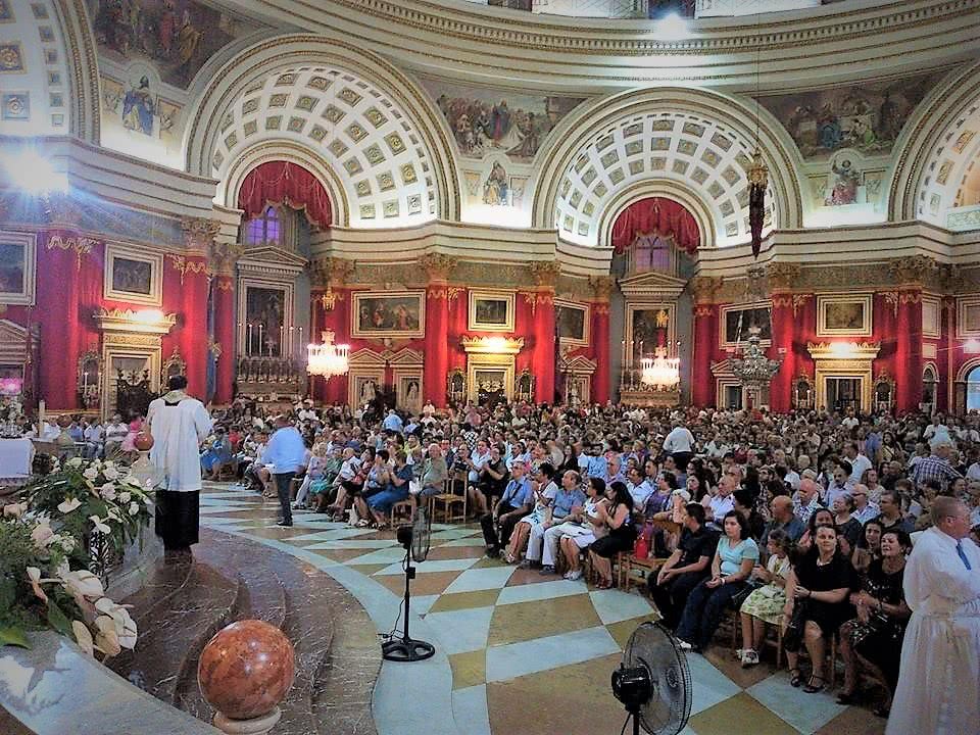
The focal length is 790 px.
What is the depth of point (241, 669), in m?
2.039
